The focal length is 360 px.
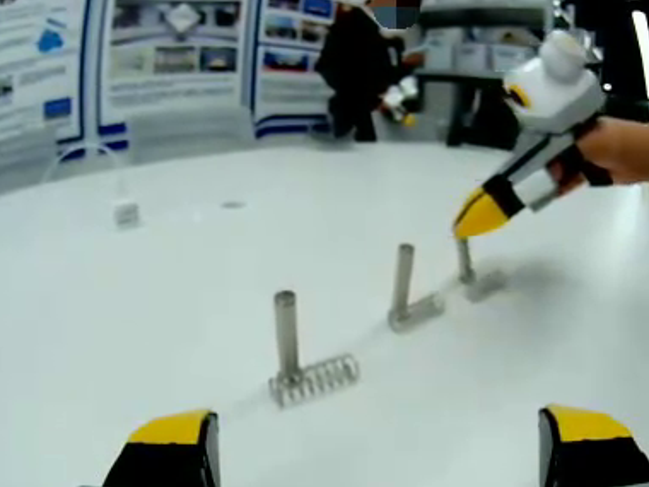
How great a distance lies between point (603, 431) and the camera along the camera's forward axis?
0.229ft

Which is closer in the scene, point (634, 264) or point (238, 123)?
point (634, 264)

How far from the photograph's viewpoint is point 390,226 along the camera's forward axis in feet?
1.525

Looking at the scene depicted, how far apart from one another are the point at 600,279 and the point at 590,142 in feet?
0.607

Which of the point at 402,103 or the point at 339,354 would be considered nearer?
the point at 339,354

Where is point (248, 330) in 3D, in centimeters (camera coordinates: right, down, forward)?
(-5.6, 6.2, 25.2)

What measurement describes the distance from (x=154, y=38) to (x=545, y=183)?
7.126ft

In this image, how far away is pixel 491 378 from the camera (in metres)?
0.201

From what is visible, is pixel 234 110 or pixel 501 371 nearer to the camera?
pixel 501 371

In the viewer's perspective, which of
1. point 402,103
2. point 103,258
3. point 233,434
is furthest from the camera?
point 402,103

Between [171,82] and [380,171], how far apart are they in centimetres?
166.4

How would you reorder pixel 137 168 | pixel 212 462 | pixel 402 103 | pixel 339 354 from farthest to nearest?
pixel 402 103 > pixel 137 168 > pixel 339 354 > pixel 212 462

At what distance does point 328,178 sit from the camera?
738 millimetres

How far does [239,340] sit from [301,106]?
2452 millimetres

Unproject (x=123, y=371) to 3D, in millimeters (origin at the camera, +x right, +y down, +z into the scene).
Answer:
(-133, 82, 200)

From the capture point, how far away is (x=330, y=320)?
0.268 meters

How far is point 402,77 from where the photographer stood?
1.521m

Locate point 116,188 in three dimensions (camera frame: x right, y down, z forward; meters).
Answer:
(-0.436, -0.112, 0.662)

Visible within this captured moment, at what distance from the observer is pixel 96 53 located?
4.936ft

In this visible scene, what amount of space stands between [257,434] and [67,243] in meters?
0.392

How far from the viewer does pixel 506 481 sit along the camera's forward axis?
13.0 centimetres

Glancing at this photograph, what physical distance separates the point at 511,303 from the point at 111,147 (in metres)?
2.127

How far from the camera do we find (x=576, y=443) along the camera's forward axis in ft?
0.225
